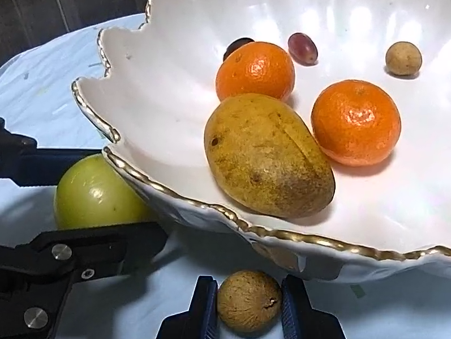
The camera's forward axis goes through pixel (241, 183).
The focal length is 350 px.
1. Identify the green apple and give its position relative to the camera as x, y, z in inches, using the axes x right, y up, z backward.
(-2.4, 0.0, -5.1)
